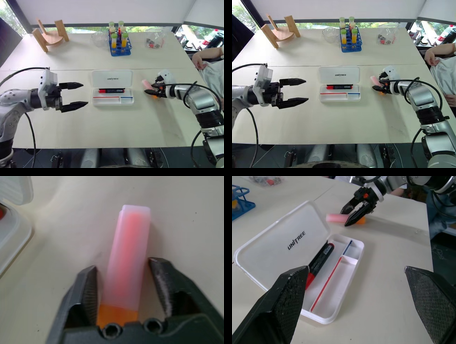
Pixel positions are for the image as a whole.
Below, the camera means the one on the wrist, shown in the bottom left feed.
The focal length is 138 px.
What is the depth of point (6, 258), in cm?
10.9
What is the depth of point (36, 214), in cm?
12.0
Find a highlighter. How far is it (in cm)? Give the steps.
Position in the image: (130, 246)
Opposite edges: (108, 265), (143, 270)
Size in the image = √((143 − 108)² + (270 − 265)²) = 35 px
Physical size ≈ 2.4 cm
Distance = focal length × physical size / size in the image = 138 × 2.4 / 35 = 9.5 cm
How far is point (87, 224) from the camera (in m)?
0.115
